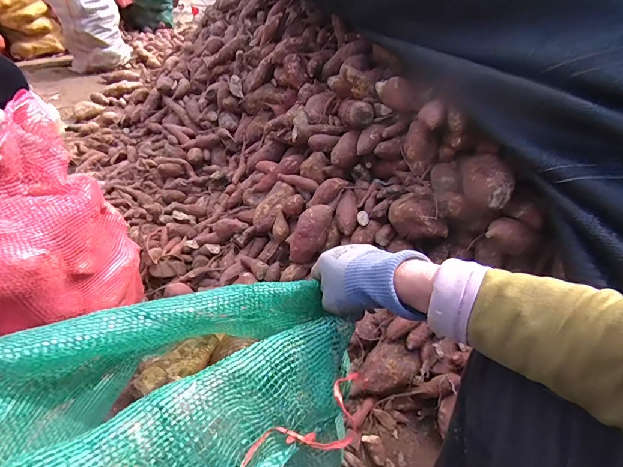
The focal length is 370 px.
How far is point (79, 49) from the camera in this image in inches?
77.03

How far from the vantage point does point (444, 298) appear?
1.091ft

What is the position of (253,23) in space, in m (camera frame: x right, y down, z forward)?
(-0.208, -0.759, 1.324)

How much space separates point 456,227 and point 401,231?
0.107 m

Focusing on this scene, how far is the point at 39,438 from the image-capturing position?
32.1cm

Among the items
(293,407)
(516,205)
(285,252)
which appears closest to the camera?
(293,407)

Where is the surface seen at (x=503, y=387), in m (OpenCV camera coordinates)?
(0.178, 0.143, 0.340)

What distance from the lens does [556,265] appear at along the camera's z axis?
0.558 meters

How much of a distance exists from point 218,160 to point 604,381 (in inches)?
44.69

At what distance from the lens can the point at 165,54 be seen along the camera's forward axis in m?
2.292

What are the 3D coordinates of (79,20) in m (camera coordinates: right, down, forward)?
(-1.157, -1.065, 1.831)

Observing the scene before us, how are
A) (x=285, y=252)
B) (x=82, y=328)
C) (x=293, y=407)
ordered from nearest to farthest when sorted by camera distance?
(x=82, y=328) < (x=293, y=407) < (x=285, y=252)

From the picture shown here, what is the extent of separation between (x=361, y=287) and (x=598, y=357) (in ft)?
0.637

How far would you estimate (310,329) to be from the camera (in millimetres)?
400

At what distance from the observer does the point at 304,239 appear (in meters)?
0.763

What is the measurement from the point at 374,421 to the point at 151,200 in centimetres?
80.2

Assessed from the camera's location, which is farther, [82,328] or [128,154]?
[128,154]

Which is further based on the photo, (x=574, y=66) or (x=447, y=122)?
(x=447, y=122)

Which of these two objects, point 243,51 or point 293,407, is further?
point 243,51

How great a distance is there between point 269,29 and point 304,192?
62.8 centimetres

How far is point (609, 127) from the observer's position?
482 mm

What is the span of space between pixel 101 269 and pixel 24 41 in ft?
7.248

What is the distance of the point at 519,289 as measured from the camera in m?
0.311
